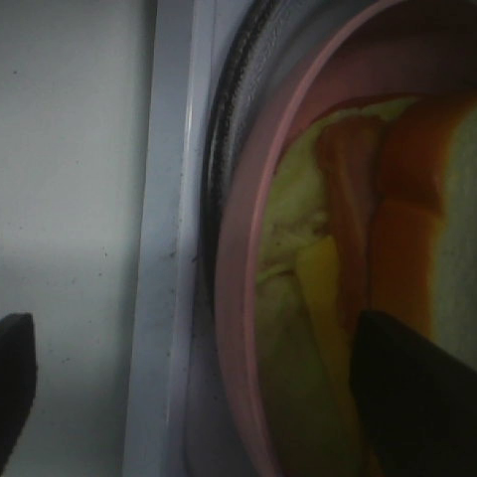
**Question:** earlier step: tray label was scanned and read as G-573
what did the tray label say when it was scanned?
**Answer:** G-573

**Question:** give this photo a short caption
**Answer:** sandwich-like food in a pink dish

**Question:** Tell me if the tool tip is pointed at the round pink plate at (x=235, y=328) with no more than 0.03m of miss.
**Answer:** Yep

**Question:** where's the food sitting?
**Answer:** the food is in the pink dish on the right side of the view.

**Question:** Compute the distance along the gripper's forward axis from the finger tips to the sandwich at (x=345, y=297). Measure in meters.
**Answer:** 0.039m

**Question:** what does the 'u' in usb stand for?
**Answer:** universal

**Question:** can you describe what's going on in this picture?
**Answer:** a dim close-up shows a pink, round-edged dish holding what looks like a sandwich, with browned crust, something yellow and something reddish. a pale raised edge runs down the middle, with a plain light surface to its left. dark gripper tips poke in at the lower left and lower right.

